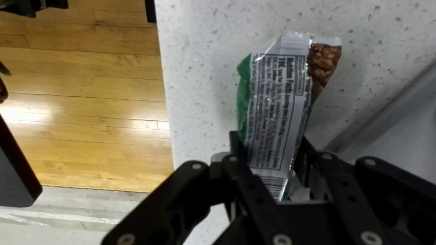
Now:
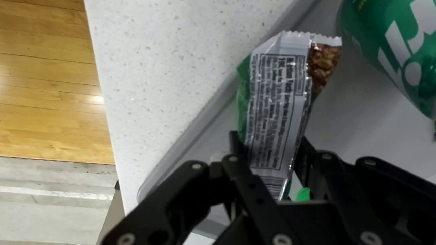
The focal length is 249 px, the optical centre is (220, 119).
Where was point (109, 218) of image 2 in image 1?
out of view
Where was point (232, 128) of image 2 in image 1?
hidden
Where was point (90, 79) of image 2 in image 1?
[134, 114]
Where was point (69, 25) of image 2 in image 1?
[116, 67]
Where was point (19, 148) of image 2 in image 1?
[71, 178]
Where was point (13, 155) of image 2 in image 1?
[66, 185]
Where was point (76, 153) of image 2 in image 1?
[121, 182]
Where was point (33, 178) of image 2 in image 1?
[83, 206]
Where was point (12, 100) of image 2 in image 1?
[67, 135]
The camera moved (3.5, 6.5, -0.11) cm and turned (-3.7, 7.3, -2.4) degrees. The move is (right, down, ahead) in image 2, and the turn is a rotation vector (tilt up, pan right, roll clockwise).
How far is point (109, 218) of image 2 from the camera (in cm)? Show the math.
Same point in image 1: out of view, so can't triangulate
Estimated depth ≈ 139.4 cm
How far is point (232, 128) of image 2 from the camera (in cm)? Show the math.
Same point in image 1: hidden, so can't triangulate
Estimated depth ≈ 24.8 cm
